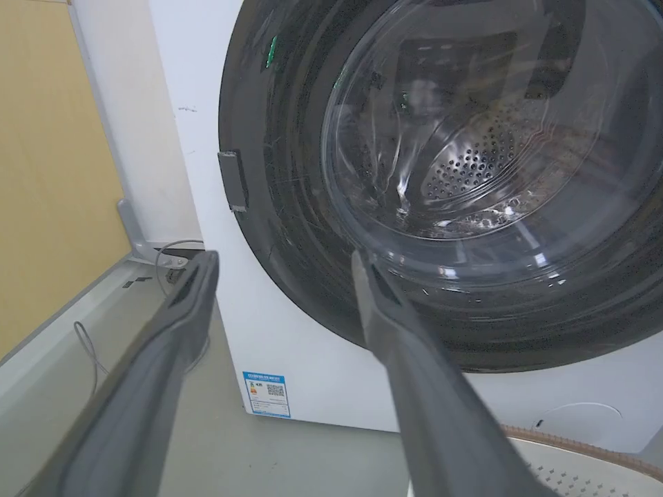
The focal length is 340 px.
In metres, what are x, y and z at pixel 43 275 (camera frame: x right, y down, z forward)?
(-0.688, 0.065, 0.719)

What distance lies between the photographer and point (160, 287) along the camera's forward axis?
977mm

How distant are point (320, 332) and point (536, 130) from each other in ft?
1.104

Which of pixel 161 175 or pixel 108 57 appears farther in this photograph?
pixel 161 175

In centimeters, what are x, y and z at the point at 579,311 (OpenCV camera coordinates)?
(24.5, 6.3, 35.8)

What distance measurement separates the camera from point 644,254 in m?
0.327

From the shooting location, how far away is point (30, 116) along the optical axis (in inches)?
25.77

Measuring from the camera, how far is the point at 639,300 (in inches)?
13.39

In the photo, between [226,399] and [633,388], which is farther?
[226,399]

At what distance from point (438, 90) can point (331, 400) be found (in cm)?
45.1

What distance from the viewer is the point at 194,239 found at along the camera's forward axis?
103.6 cm

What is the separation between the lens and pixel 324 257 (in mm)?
377

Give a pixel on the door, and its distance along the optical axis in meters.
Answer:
(281,172), 0.333 meters

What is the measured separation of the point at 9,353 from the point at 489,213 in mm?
959

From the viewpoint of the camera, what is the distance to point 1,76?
586 mm

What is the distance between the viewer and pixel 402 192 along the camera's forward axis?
395 mm

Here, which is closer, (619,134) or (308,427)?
(619,134)

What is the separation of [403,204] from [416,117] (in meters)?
0.098
